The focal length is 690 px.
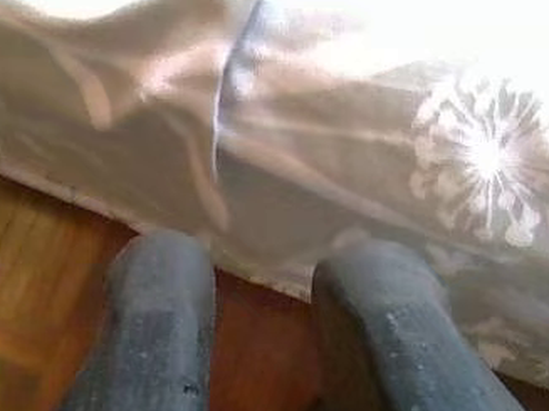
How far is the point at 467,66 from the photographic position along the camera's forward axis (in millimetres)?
274

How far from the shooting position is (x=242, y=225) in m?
0.363

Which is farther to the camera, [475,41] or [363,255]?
[475,41]

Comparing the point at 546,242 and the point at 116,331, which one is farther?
the point at 546,242

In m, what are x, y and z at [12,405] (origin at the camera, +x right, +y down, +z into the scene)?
(-0.271, 0.207, 0.664)

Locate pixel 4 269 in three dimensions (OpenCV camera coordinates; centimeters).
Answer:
(-28.4, 6.7, 68.1)

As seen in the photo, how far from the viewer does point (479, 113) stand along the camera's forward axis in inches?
10.95

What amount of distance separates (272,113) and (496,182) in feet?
0.319

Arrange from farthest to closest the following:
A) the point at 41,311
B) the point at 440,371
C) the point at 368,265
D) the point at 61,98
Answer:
the point at 41,311 → the point at 61,98 → the point at 368,265 → the point at 440,371

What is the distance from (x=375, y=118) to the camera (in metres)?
0.285

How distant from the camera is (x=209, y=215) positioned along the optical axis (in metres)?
0.362

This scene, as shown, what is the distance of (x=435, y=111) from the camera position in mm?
280

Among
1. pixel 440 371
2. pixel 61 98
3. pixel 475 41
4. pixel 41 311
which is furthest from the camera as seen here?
pixel 41 311

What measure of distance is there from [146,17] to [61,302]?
0.478 m

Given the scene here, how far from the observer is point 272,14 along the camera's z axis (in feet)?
0.891

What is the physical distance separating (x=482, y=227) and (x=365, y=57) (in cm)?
9.3

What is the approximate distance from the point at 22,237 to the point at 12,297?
0.064 metres

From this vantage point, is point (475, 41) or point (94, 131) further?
point (94, 131)

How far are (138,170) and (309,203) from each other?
0.091 metres

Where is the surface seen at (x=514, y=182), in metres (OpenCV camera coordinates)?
(0.098, -0.009, 0.287)

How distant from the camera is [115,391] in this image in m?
0.062

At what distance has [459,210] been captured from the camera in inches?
11.96
